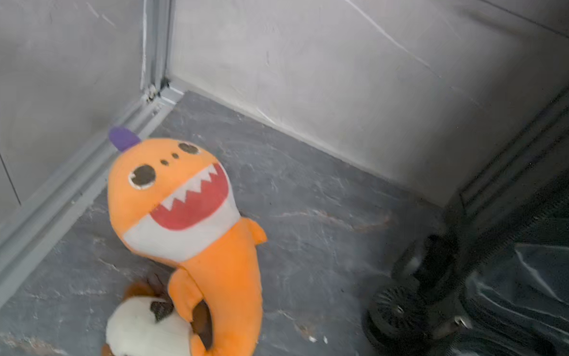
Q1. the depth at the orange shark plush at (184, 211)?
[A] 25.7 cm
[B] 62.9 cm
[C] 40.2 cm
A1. A

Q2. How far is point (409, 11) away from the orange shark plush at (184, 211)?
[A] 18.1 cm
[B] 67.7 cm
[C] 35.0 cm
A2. C

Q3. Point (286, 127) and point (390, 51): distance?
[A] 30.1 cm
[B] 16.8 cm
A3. B

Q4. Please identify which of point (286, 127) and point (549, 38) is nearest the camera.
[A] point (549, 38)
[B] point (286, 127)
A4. A

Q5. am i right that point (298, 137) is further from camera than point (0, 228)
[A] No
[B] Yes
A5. B

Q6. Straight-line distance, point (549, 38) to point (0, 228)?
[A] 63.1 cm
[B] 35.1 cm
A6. A

